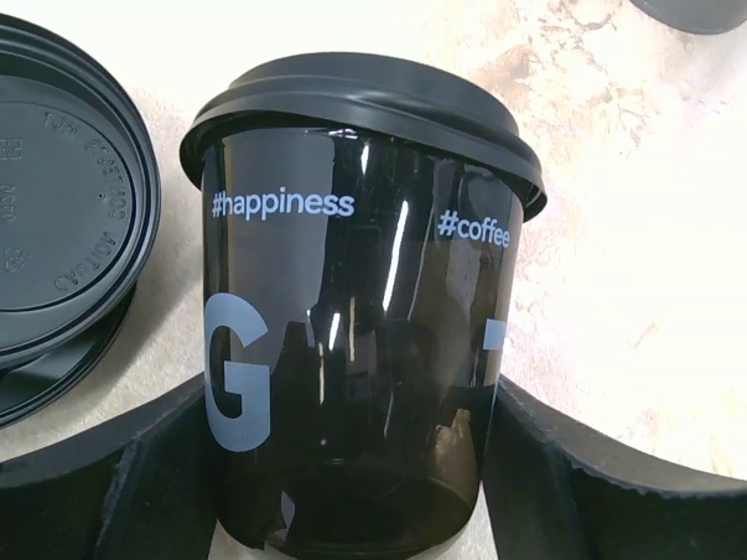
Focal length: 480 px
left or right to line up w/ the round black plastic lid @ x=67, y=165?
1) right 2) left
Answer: 2)
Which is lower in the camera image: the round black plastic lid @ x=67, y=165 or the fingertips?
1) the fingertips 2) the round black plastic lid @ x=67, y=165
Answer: 1)
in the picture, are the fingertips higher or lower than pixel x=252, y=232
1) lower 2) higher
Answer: 1)
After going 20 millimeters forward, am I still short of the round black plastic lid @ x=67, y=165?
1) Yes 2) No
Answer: 1)
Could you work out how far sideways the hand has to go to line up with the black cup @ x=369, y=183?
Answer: 6 millimeters right
